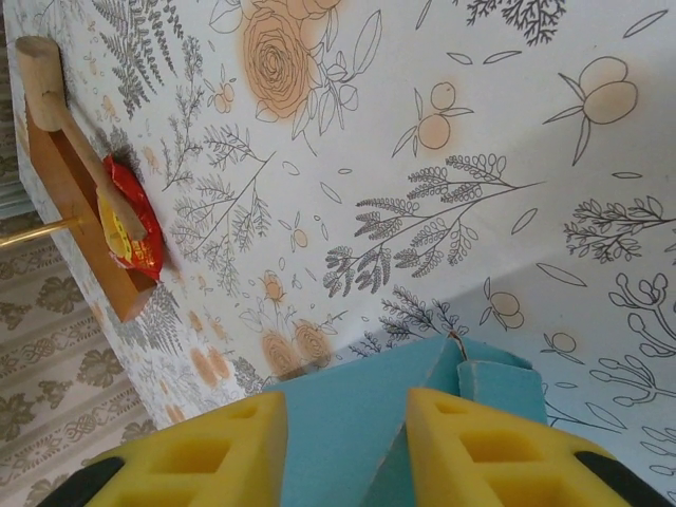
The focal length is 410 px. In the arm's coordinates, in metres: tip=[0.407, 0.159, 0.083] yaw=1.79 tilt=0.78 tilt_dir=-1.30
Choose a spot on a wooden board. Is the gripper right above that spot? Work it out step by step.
Wooden board: at (67, 180)
Going straight down, the gripper lands at: (490, 289)
Offset right in the image ≈ -0.395 m
Offset up in the image ≈ -0.036 m, ignoring height (the point only appears above the landing spot because of the viewpoint)
Image right, in the arm's axes = (cos(yaw), sin(yaw)) = (cos(1.79), sin(1.79)) = (-0.217, 0.976)
Image up, in the arm's axes = (-sin(yaw), cos(yaw)) = (-0.976, -0.217)
Move = offset right · image right + offset up · image up = -0.395 · (-0.217, 0.976) + (-0.036) · (-0.976, -0.217) = (0.121, -0.378) m
New position = tip + move = (0.407, 0.159) + (0.121, -0.378) = (0.528, -0.219) m
Length of the move = √(0.121² + (-0.378)²) = 0.397 m
Lined up (within 0.02 m)? 0.397 ≥ 0.02, so no
